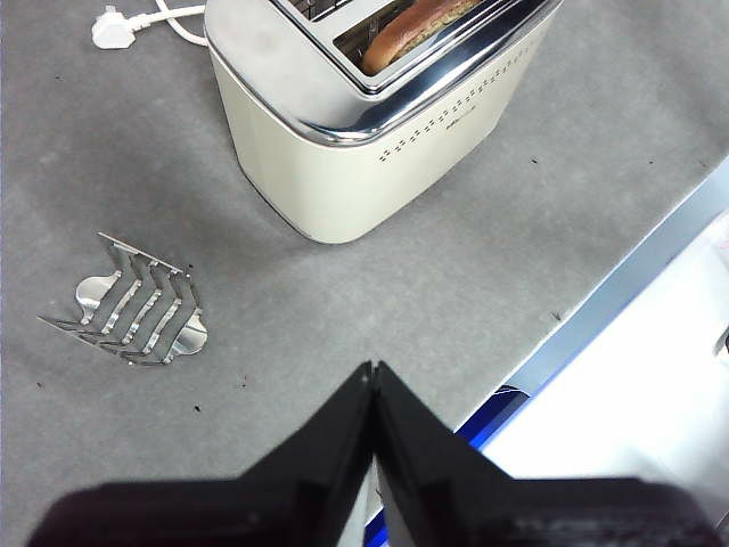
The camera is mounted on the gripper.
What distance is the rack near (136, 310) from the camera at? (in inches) approximately 17.2 in
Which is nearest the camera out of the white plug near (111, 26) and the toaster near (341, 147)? the toaster
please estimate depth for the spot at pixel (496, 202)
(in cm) approximately 50.9 cm
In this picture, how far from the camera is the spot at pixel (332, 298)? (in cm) approximately 46.0 cm
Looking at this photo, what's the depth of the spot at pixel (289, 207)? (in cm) approximately 42.6 cm
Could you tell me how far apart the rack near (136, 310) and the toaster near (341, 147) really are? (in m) approximately 0.243 m
